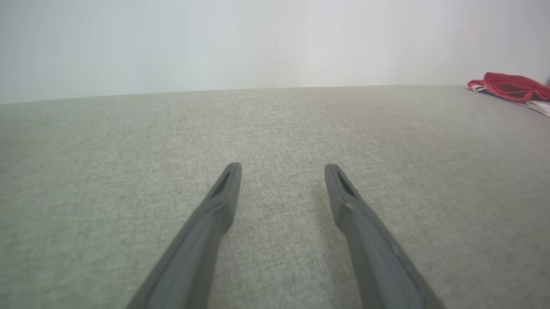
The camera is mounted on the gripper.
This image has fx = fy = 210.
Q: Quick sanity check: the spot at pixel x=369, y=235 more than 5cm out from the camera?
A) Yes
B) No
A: A)
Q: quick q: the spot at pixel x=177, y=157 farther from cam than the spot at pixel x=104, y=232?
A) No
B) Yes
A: B)
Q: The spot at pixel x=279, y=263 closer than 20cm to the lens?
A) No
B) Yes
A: B)
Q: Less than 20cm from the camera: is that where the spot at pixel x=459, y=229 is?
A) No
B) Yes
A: B)
